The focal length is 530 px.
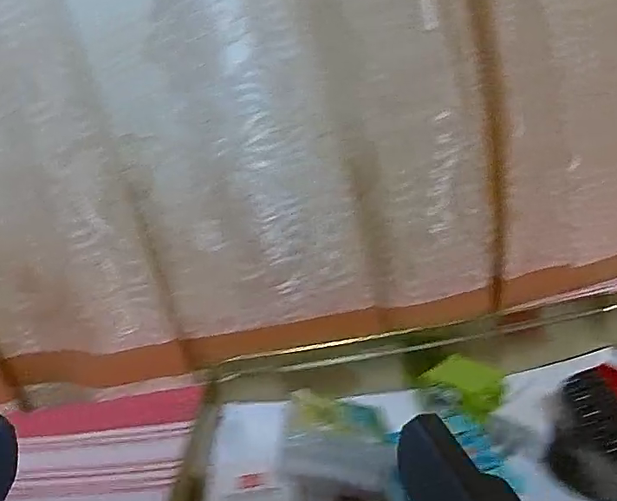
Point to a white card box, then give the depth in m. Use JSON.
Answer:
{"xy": [252, 499], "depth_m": 0.214}

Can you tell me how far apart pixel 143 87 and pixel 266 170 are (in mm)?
107

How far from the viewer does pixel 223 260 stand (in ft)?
1.296

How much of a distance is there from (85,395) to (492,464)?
32.6cm

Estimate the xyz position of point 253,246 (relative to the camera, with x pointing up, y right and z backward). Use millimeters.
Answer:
(3, -41, -393)

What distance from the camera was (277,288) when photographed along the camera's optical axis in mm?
406

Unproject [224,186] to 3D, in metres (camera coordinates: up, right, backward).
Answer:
(0.046, -0.059, -0.378)

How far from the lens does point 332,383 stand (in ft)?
1.090

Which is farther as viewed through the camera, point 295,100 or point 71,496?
point 295,100

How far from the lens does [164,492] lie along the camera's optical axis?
0.274 m

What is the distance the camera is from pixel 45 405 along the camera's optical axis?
1.344 feet

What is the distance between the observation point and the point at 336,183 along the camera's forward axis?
0.387 m

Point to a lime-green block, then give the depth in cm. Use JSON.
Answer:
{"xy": [464, 382], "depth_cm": 28.5}

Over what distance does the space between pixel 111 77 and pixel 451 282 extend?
31.2cm

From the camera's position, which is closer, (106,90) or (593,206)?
(106,90)

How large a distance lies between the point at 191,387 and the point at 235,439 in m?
0.110

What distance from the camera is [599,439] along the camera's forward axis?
0.657 ft

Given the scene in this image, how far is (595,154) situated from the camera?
43.5 centimetres

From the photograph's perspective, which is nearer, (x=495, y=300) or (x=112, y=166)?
(x=112, y=166)
